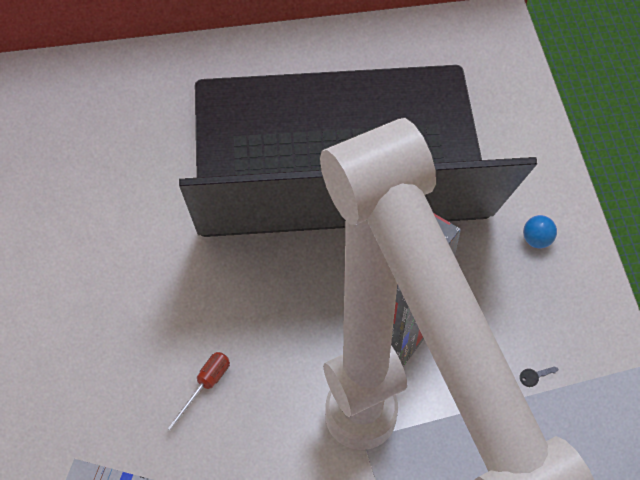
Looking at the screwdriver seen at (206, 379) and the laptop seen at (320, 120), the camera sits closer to the screwdriver.
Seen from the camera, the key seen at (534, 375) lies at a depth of one hundred thirteen centimetres.
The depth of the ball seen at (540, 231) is one hundred nineteen centimetres.
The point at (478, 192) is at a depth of one hundred twelve centimetres.
